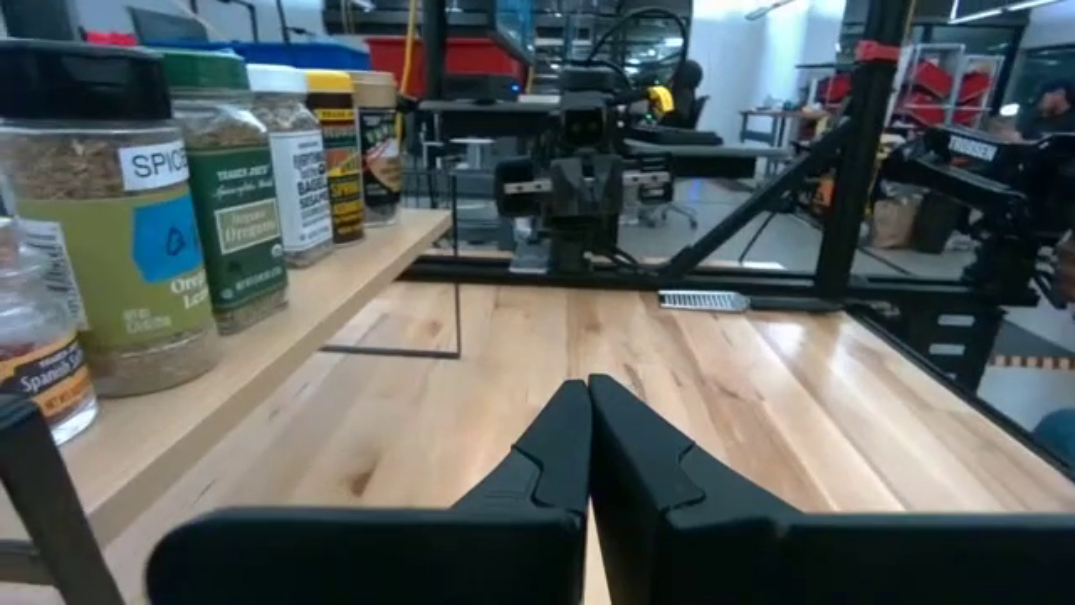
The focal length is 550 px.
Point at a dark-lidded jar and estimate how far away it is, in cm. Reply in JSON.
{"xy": [225, 135], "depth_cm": 20.8}
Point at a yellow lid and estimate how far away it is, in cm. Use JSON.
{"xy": [326, 81], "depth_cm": 32.6}
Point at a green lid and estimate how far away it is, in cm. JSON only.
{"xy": [195, 69], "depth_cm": 19.6}
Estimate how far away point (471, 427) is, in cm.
43.1
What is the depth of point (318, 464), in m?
0.382
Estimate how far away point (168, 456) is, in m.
0.155
